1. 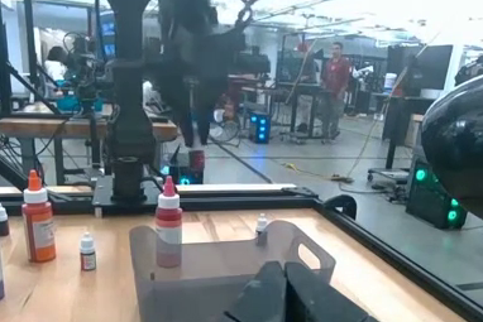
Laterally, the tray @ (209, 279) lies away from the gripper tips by 0.04 m to the left.
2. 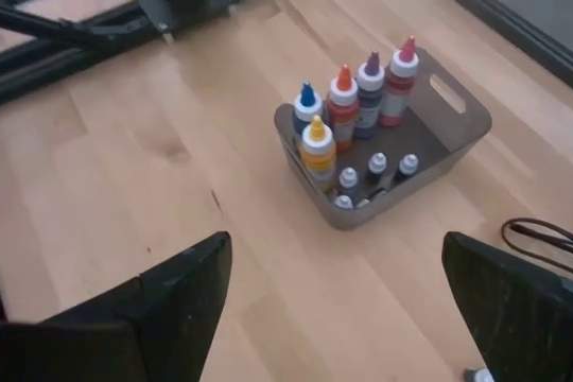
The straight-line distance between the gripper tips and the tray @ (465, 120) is 0.33 m.
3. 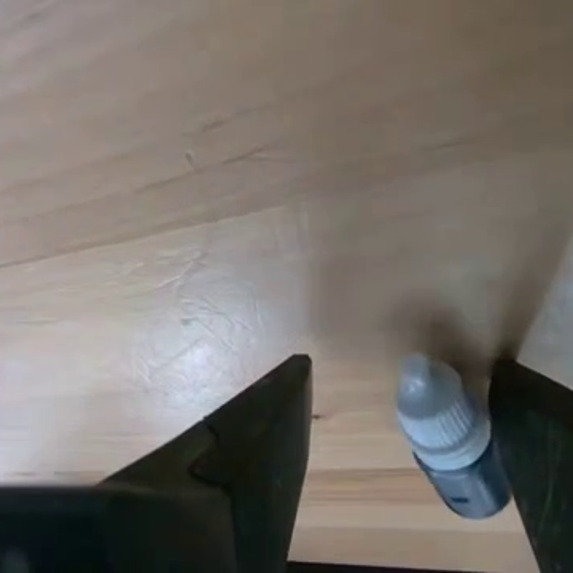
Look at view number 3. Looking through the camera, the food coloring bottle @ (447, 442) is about 0.10 m away.
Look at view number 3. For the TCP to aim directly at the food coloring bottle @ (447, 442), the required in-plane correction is 0.01 m to the right and 0.01 m down.
